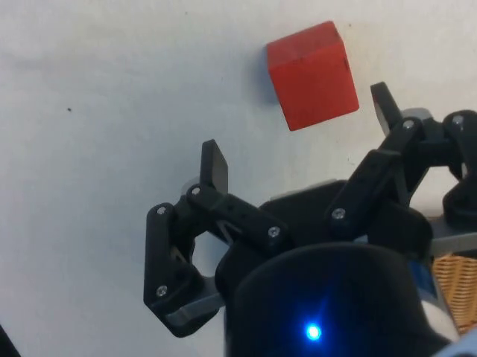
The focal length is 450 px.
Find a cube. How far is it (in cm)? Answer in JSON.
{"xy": [308, 66], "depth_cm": 28.4}
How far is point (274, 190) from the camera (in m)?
0.401
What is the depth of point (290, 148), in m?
0.376
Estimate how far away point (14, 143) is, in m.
0.385
